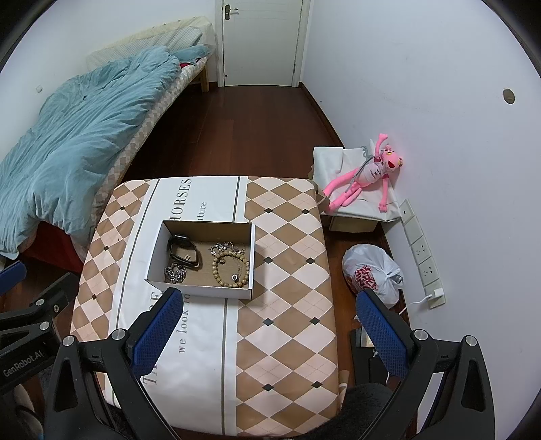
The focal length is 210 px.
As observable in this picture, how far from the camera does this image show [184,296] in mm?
351

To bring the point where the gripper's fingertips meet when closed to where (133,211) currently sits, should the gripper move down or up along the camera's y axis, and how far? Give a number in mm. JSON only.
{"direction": "up", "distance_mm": 83}

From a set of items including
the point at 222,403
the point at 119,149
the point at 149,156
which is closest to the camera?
the point at 222,403

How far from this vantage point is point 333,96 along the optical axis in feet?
4.11

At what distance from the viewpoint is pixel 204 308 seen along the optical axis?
34.3 cm

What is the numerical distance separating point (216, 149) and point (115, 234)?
3.325 feet

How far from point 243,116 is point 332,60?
2.818ft

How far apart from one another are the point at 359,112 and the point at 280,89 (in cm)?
137.5

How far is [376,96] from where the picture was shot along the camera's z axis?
0.78 m

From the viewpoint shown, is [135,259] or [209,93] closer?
[135,259]

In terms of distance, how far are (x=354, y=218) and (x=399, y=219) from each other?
208mm

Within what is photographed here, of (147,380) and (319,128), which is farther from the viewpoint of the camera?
(319,128)

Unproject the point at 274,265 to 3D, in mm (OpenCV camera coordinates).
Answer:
(11, 68, 396)

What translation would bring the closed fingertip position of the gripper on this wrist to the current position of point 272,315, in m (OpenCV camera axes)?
(0.006, 0.112, 0.216)

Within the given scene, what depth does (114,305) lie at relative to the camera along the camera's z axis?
0.32m

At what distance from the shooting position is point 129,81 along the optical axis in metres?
0.77

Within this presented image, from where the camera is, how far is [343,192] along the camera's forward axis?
33.15 inches

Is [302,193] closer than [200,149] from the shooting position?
Yes

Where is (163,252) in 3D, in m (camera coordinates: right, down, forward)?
(-0.199, 0.041, 0.359)

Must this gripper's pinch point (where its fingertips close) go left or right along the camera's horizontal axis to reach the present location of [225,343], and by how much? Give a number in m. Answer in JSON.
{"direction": "left", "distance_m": 0.076}

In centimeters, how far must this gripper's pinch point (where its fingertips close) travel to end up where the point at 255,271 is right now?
26.4

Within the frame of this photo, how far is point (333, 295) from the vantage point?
0.81 meters

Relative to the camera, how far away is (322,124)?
1543mm

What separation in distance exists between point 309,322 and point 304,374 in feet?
0.32

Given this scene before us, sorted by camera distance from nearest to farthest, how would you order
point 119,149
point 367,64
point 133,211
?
point 133,211 < point 119,149 < point 367,64

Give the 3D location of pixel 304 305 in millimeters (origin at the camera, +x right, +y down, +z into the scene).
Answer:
(64, 135, 357)

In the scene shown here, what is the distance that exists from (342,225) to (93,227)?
3.012 ft
